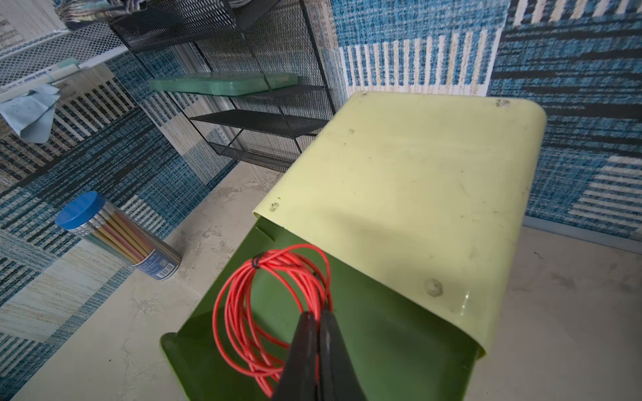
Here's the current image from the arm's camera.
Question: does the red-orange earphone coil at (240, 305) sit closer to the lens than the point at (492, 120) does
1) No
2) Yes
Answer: 2

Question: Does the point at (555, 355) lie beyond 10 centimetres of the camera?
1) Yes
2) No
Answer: 1

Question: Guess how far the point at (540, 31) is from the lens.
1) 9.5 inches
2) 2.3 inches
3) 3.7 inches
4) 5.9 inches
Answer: 1

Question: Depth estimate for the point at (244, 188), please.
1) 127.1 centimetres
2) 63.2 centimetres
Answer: 2

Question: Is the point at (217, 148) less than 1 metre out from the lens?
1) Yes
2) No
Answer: 1

